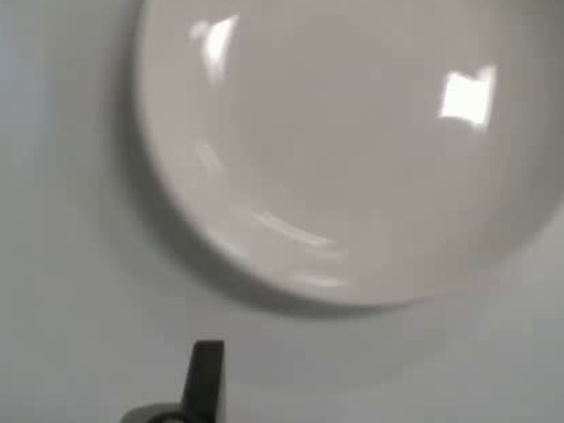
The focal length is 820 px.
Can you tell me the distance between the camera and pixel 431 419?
1.055ft

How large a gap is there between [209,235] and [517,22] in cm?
14.8

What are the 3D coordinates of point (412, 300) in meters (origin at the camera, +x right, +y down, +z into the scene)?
(0.048, 0.033, 0.303)

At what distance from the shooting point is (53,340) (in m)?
0.31

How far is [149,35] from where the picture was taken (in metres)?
0.30

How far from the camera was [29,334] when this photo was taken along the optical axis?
0.31 meters

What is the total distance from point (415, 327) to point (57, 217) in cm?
14.7

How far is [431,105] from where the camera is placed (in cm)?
33.1

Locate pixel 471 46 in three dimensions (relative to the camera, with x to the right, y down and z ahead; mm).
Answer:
(75, -66, 334)

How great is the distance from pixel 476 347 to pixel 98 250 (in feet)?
0.50

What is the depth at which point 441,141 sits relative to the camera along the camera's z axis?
1.080 ft

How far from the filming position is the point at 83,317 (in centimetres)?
31.6

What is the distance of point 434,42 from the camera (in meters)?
0.33

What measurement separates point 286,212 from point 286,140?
2.9cm

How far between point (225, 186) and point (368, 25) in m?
0.09

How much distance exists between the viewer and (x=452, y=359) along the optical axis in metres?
0.32

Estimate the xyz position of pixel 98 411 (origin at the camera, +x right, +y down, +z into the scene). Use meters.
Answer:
(-0.071, 0.077, 0.312)

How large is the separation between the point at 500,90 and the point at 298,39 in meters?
0.08
